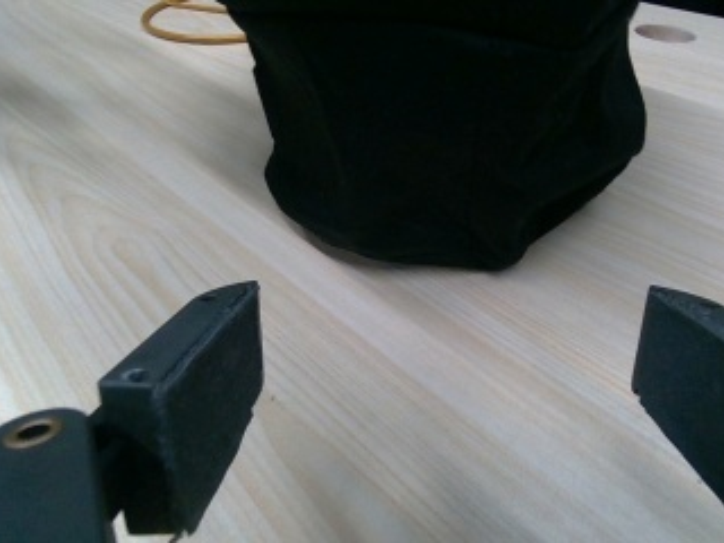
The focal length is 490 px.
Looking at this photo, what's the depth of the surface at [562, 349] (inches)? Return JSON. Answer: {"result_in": 6.4}
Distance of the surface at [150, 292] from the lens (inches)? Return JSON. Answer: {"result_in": 7.7}
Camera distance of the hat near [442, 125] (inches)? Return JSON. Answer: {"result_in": 5.9}
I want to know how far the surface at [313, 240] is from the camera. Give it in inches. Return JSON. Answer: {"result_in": 8.3}
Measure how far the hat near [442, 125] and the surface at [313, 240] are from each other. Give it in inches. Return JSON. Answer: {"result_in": 3.2}
